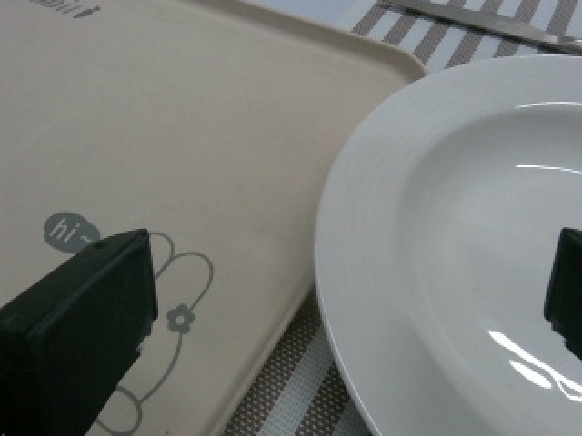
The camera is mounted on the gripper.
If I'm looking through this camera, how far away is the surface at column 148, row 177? I'd estimate 201 millimetres.
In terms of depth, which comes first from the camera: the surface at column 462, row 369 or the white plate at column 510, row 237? The surface at column 462, row 369 is nearer the lens.
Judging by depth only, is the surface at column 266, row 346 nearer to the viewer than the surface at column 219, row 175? yes
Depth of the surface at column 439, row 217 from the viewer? It's about 165 millimetres away.
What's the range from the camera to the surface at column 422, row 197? The surface at column 422, row 197 sits about 162 millimetres away.
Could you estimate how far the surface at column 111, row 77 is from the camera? I'd say 246 millimetres.
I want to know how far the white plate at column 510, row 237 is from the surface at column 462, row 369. approx 64 millimetres
